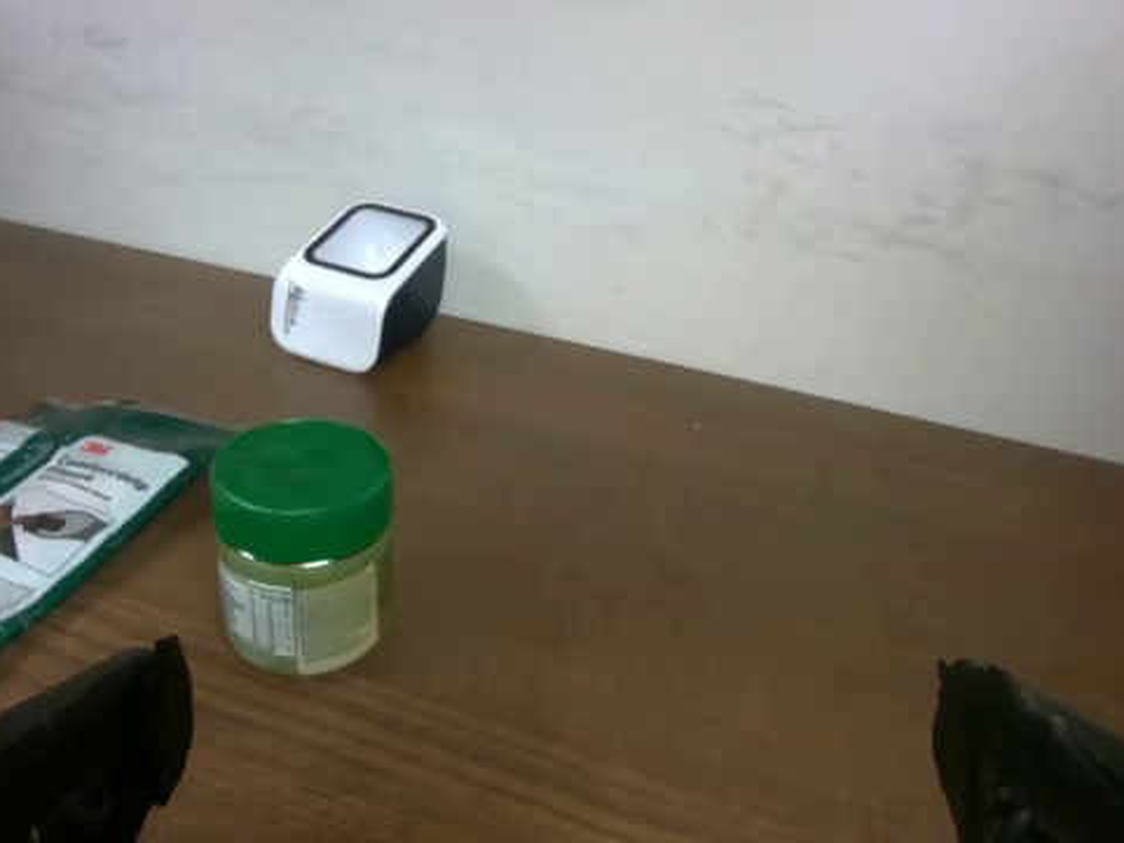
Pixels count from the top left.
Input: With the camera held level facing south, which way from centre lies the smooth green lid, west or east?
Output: East
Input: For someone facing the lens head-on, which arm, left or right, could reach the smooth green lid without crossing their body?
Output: Right
